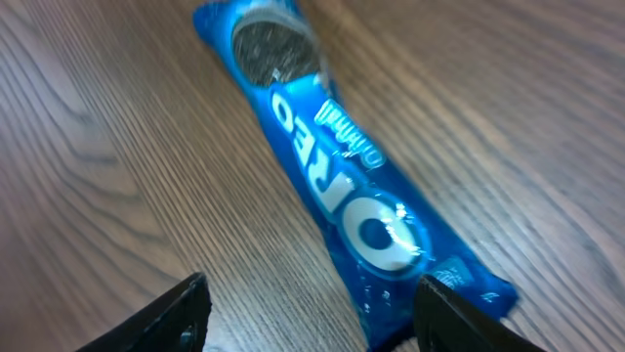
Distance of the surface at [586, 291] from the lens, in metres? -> 0.133 metres
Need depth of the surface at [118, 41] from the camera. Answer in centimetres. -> 20.9 centimetres
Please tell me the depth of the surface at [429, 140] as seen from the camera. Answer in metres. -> 0.157 metres
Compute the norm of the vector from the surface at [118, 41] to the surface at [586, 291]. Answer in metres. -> 0.291 metres
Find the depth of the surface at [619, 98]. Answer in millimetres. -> 143 millimetres
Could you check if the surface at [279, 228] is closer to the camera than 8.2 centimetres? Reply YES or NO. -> NO
